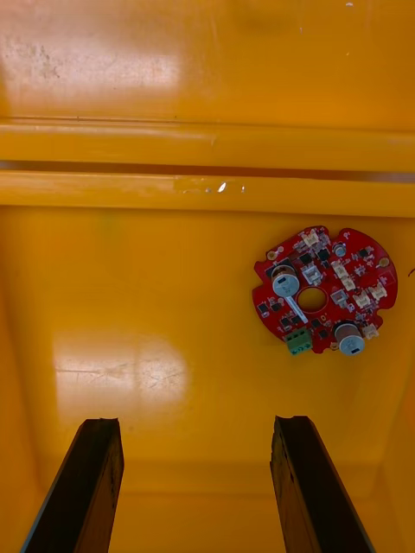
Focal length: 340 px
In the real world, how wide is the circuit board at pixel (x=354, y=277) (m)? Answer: About 0.092 m.
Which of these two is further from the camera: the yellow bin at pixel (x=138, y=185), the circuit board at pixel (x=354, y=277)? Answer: The circuit board.
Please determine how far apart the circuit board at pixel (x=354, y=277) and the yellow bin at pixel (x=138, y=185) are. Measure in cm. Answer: About 14.9 cm.
